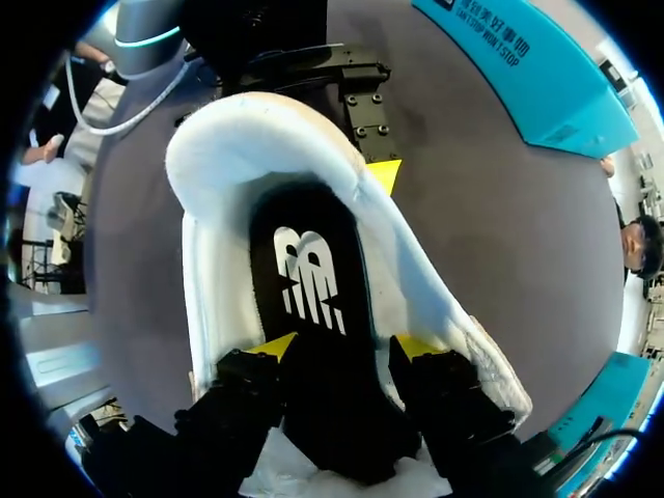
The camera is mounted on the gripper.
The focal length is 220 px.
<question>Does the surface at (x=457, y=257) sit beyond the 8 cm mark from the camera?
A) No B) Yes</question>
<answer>B</answer>
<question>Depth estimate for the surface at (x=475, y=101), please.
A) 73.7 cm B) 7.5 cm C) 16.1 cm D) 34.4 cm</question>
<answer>C</answer>
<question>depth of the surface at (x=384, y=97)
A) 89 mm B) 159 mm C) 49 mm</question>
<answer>B</answer>
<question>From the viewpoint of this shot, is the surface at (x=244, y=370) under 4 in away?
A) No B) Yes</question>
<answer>B</answer>
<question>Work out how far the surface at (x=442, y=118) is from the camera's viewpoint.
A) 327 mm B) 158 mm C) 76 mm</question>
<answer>B</answer>
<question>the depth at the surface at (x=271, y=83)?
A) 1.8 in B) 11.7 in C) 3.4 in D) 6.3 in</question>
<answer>C</answer>
